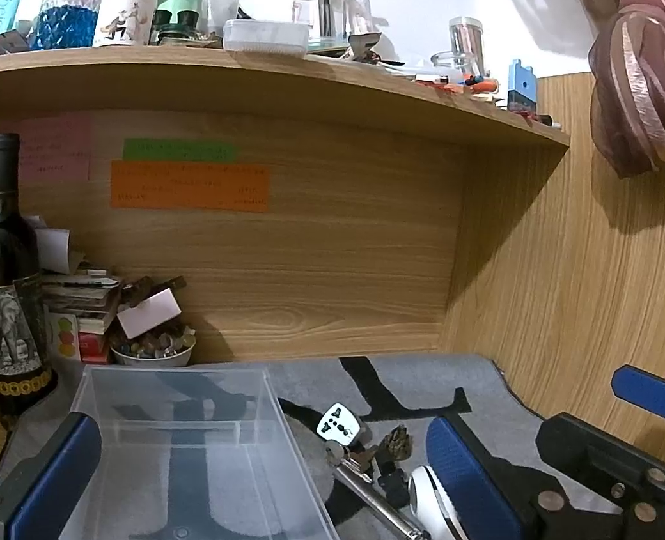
Report the depth value at pixel (468, 413). Measure in cm. Tell me briefly. 45.2cm.
Determine whether pixel (174, 521) is positioned farther from the camera than pixel (400, 327). Return a boolean. False
Give an estimate of the distance between pixel (383, 191) and pixel (166, 142). Measure in cm. Tell me briefly. Close to 31.3cm.
distance from camera to pixel (383, 191) in cm? Tell me briefly. Estimated at 57.8cm.
Estimate the distance that separates pixel (55, 137) and pixel (174, 521). Measure in cm. Tell me briefly. 46.4cm or so.
the depth at pixel (376, 92) in cm? Tell me briefly. Its depth is about 33.0cm.
